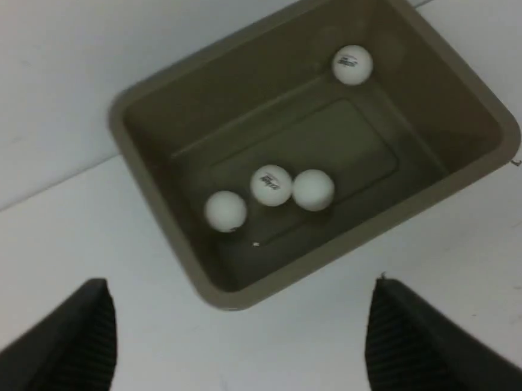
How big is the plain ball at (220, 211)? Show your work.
Physical size: about 4.1 cm
Edge pixels: (204, 211), (246, 211)
Size in pixels = 246 - 204 = 42 px
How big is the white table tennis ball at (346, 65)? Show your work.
Physical size: about 4.2 cm
Edge pixels: (331, 65), (372, 65)
Size in pixels = 372 - 331 = 41 px
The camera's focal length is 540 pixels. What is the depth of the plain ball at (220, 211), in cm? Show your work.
Depth = focal length * physical size / size in pixels = 540 * 4.1 / 42 = 52.7 cm
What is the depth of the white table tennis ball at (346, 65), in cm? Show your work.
Depth = focal length * physical size / size in pixels = 540 * 4.2 / 41 = 55.3 cm
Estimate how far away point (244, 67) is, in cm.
52.8
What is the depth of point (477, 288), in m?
0.497
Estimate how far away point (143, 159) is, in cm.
49.7
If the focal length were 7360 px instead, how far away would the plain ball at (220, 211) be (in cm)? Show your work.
Depth = focal length * physical size / size in pixels = 7360 * 4.1 / 42 = 718.5 cm
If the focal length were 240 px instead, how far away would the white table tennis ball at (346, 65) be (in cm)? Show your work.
Depth = focal length * physical size / size in pixels = 240 * 4.2 / 41 = 24.6 cm
